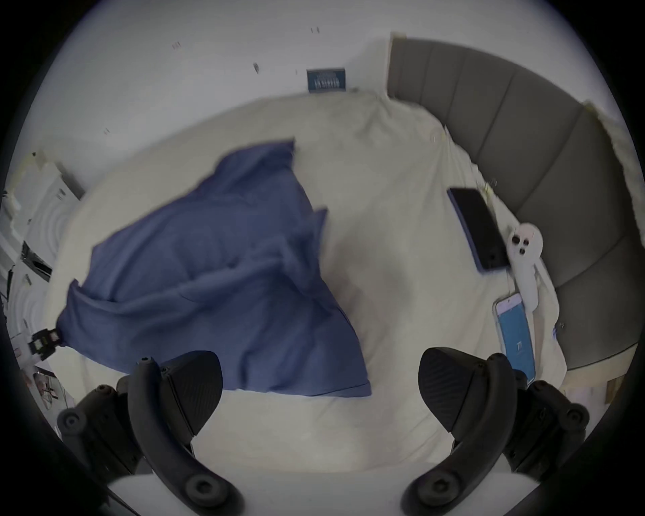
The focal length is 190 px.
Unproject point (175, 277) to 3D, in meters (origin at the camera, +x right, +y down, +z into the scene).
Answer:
(-0.230, 0.030, 0.242)

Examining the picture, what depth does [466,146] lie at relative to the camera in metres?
0.323

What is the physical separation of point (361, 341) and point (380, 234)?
14.0cm

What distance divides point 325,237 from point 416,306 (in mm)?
146

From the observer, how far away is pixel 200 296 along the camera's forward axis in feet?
0.701

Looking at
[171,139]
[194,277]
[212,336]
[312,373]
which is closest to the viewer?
[312,373]

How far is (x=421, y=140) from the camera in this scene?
0.363m

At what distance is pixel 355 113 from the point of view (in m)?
0.446

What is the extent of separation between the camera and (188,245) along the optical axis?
0.267 metres

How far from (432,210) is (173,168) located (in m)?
0.641

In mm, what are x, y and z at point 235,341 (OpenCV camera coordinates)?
(-100, 96, 193)

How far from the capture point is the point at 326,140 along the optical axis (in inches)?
14.71

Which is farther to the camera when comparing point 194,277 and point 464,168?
point 464,168

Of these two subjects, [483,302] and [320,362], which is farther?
[483,302]

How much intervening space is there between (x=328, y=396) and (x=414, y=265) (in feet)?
0.619

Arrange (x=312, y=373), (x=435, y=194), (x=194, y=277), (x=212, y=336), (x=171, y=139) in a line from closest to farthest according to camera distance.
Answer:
(x=312, y=373), (x=212, y=336), (x=194, y=277), (x=435, y=194), (x=171, y=139)

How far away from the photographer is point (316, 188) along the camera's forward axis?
300 millimetres

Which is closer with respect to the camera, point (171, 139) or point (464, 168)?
point (464, 168)

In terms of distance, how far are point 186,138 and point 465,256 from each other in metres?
0.896

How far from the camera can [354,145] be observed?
0.356 meters

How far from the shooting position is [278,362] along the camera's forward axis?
18.2 cm

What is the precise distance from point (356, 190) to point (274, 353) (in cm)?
25.9

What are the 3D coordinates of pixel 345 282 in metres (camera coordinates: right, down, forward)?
(0.028, 0.030, 0.227)
